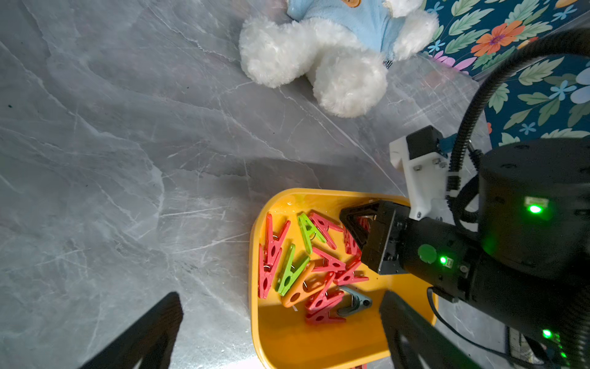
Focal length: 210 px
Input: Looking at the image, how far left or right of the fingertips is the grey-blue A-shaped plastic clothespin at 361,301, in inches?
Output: 4.0in to the right
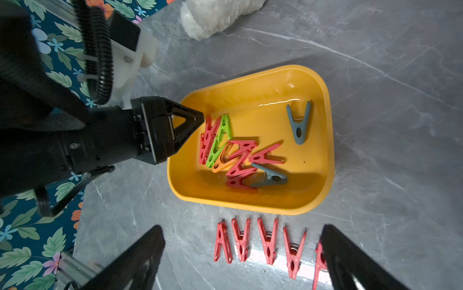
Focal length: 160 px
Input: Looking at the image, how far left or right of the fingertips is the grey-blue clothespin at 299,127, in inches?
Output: 3.4in to the right
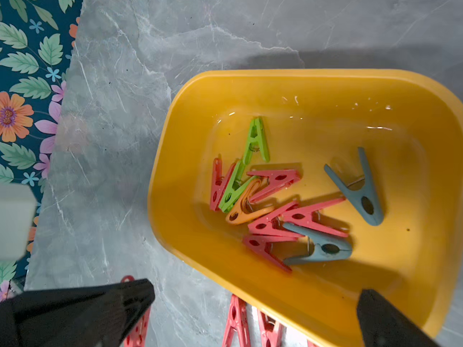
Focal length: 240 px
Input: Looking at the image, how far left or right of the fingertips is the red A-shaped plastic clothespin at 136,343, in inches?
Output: 2.7in to the left
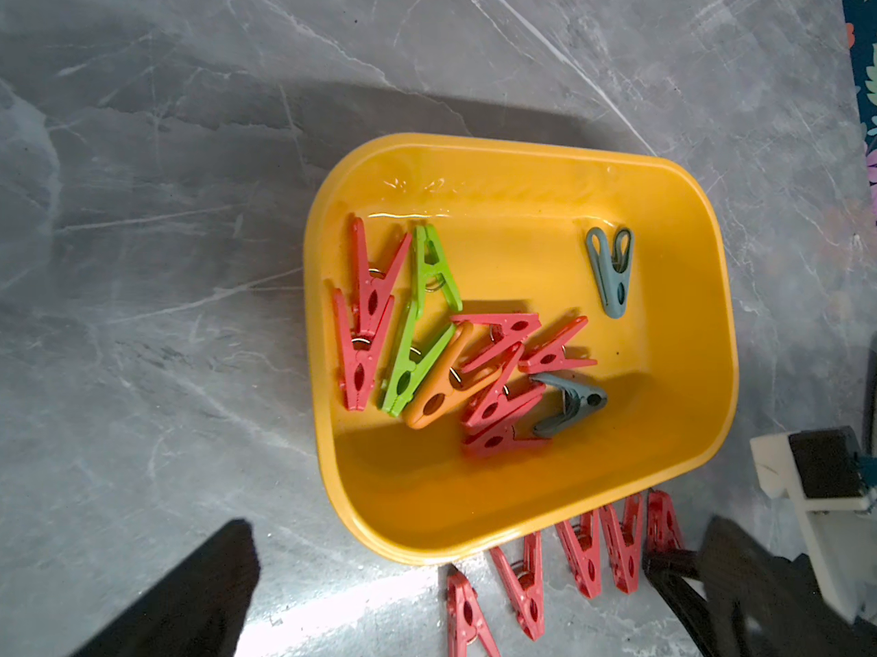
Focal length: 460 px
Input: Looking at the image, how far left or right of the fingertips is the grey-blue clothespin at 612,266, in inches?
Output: 3.3in to the right
